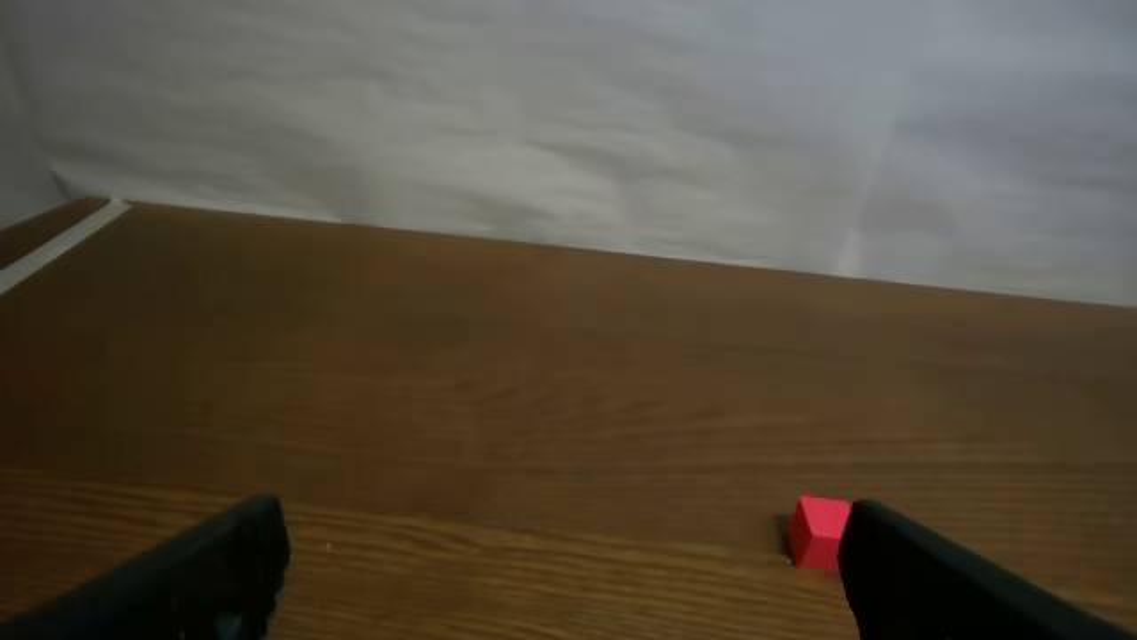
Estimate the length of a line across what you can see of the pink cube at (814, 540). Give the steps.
Actual size ≈ 3.7 cm
Edge pixels: (809, 568), (823, 499)
Size in pixels = √((823 - 809)² + (568 - 499)²) = 70 px
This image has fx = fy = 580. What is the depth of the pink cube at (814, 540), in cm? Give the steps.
Distance from the camera = focal length × actual size / size in pixels = 580 × 3.7 / 70 = 30.7 cm
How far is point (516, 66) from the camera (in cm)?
56.7
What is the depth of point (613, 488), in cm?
34.2
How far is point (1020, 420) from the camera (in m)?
0.436
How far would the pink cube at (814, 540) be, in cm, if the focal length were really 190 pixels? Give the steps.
Distance from the camera = focal length × actual size / size in pixels = 190 × 3.7 / 70 = 10.0 cm
